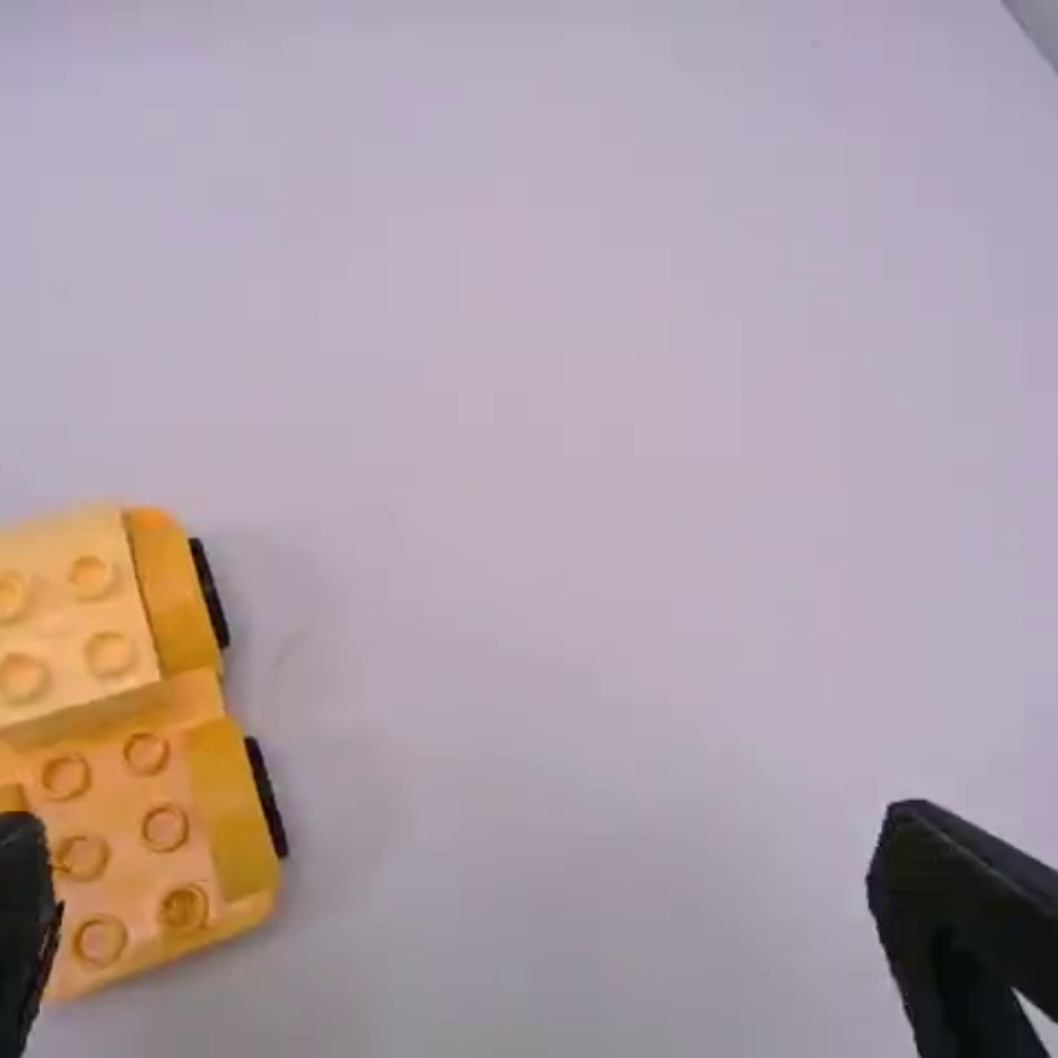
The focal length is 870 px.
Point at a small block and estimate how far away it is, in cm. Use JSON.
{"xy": [58, 622], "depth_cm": 16.5}
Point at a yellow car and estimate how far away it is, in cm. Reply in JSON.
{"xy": [95, 774], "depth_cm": 17.2}
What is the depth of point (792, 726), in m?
0.23
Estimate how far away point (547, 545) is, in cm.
23.3
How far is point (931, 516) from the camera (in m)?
0.26
